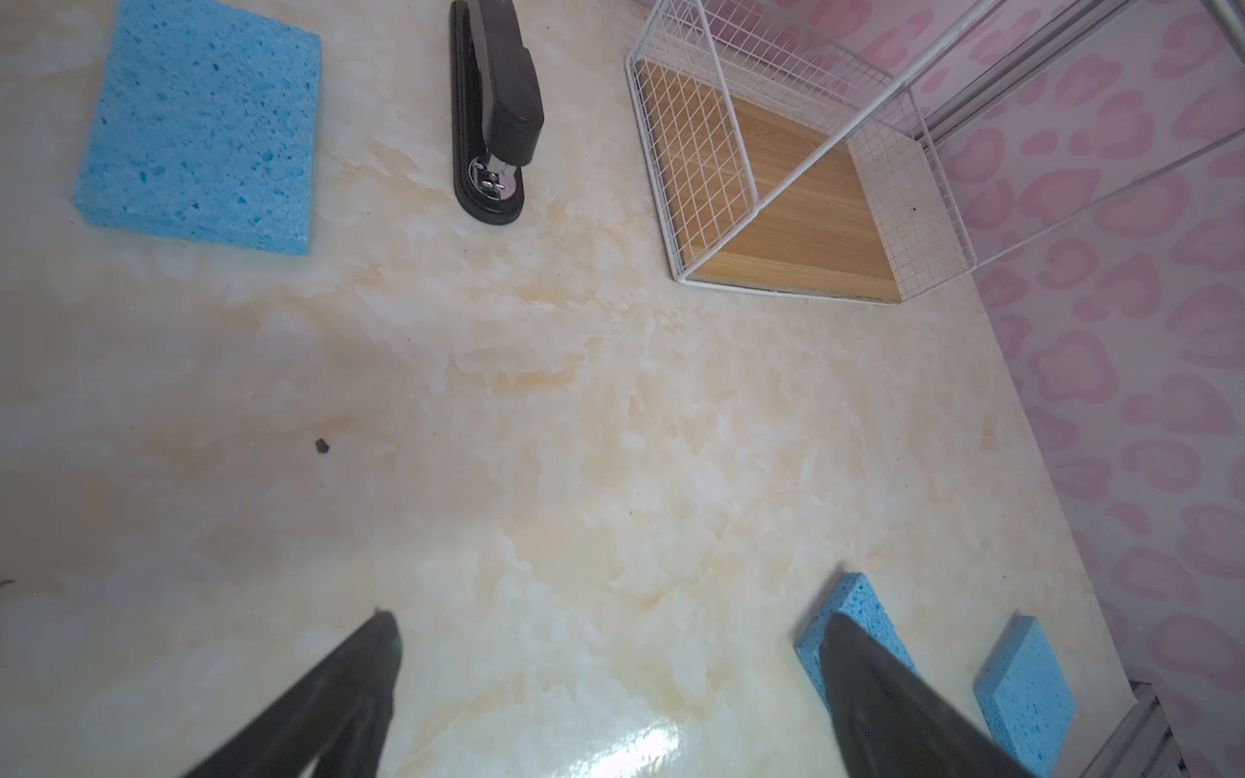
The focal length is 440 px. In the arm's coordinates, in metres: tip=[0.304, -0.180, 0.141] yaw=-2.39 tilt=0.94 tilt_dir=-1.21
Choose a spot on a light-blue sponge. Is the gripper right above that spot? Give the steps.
Light-blue sponge: at (196, 160)
Where the gripper would land: (470, 607)
Gap right in the picture ~ -0.139 m
Gap up in the picture ~ 0.170 m
Picture right, in the arm's axes = (cos(yaw), sin(yaw)) = (cos(-2.39), sin(-2.39)) = (-0.731, -0.683)
Picture up, in the arm's axes = (-sin(yaw), cos(yaw)) = (0.683, -0.731)
Move = gap right * picture right + gap up * picture up = -0.139 * (-0.731, -0.683) + 0.170 * (0.683, -0.731) = (0.218, -0.029) m
New position = tip + move = (0.304, -0.180) + (0.218, -0.029) = (0.522, -0.209) m
Distance to move = sqrt(0.218**2 + (-0.029)**2) = 0.220 m
Lined up (within 0.02 m)? 0.220 >= 0.02, so no
